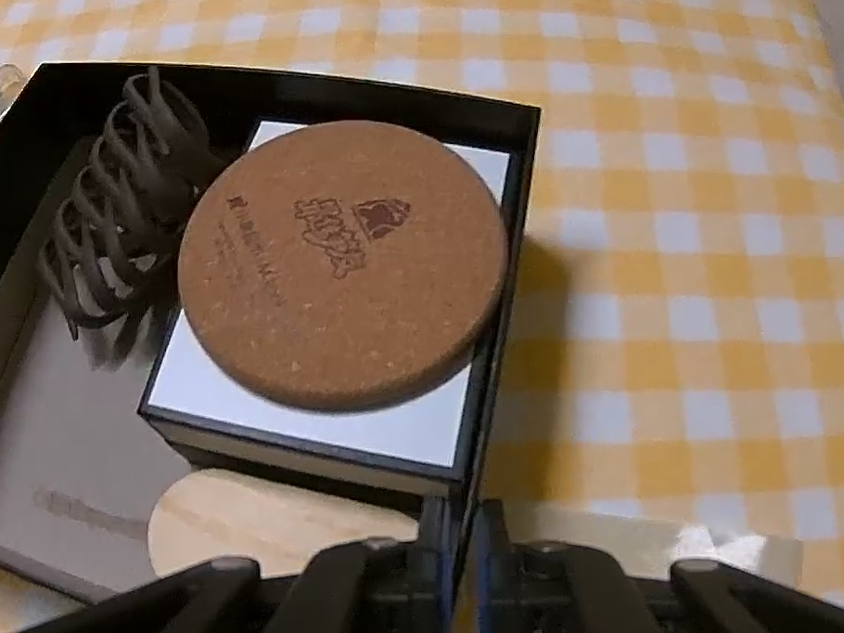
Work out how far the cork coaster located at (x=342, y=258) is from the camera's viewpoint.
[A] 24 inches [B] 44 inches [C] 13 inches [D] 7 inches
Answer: D
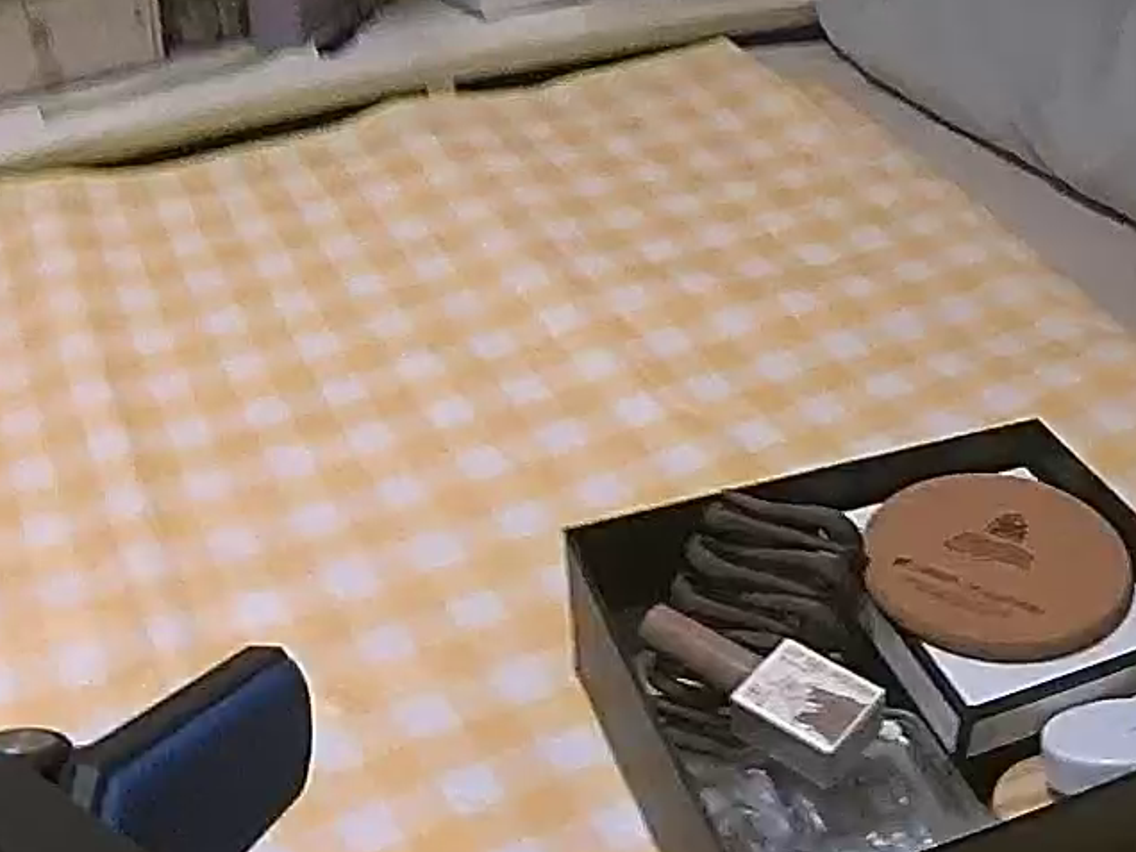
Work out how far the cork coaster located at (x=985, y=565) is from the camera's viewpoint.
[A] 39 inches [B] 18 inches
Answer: B
